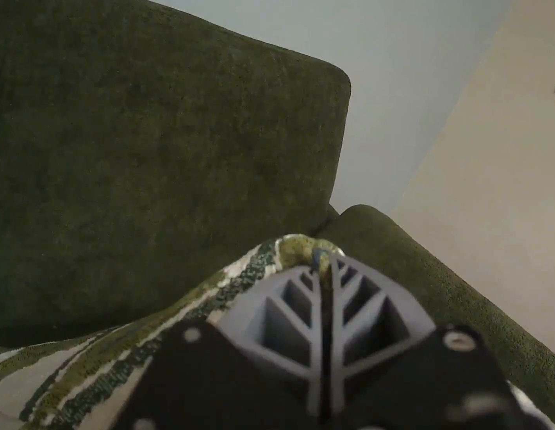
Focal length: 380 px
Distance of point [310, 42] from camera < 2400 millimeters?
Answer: yes
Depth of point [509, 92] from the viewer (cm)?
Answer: 129.2 centimeters
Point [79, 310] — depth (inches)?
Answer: 20.2 inches
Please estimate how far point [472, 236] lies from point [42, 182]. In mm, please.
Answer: 1465 millimeters
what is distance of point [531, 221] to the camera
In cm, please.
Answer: 126.5 centimeters
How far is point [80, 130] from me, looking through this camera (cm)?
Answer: 44.2 centimeters
